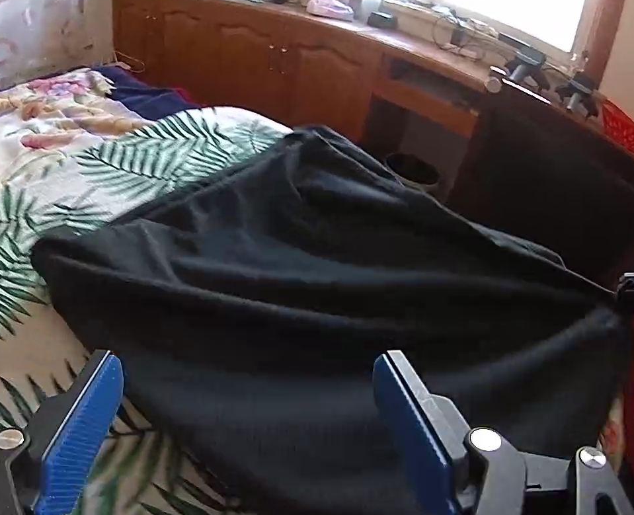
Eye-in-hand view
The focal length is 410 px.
How far away from the viewer does the point at (55, 19) sit in metres? No need to be exact. Answer: The camera is 1.34 metres from the point at (55, 19).
Straight-line distance, the point at (570, 166) to the point at (149, 67) in metres? No need to be exact. Answer: It's about 1.76 metres.
Which is at less depth: the point at (570, 166) or the point at (203, 335)? Answer: It looks like the point at (203, 335) is nearer.
Estimate the true distance between the point at (360, 465) and the point at (55, 19). In metres, please. No need to be exact. Answer: Roughly 2.04 metres.
I'm wondering how far the point at (263, 278) is from the point at (203, 335). In metres, please. No need to be exact. Answer: Around 0.05 metres.
Distance of the point at (360, 465) from the lens in metres? No need to be exact. Answer: Somewhere near 0.16 metres.
Which is farther from the spot the photo was taken from, the point at (263, 278) or the point at (149, 67)? Answer: The point at (149, 67), I'd say.
